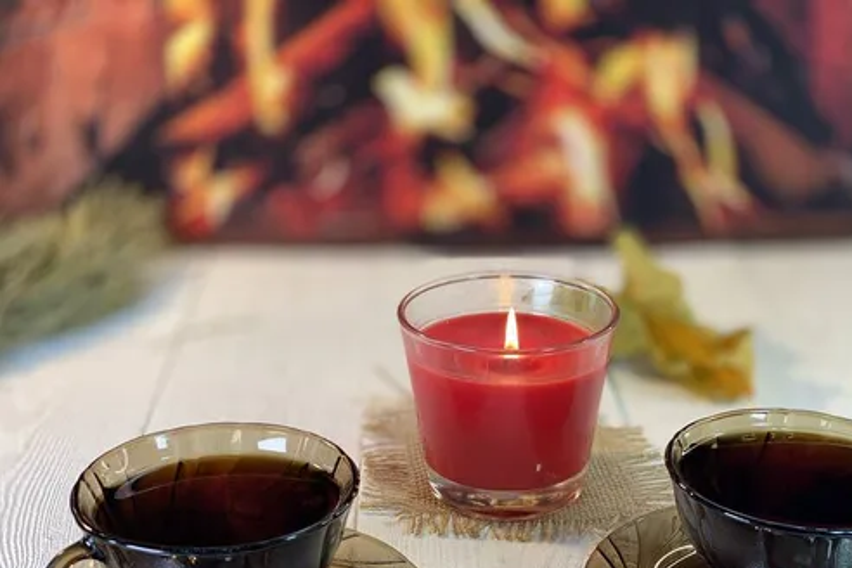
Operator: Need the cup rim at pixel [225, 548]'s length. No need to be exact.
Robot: About 9cm
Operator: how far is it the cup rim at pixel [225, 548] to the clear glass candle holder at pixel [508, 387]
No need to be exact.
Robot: About 16cm
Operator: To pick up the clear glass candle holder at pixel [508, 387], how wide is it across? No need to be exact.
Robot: About 10cm
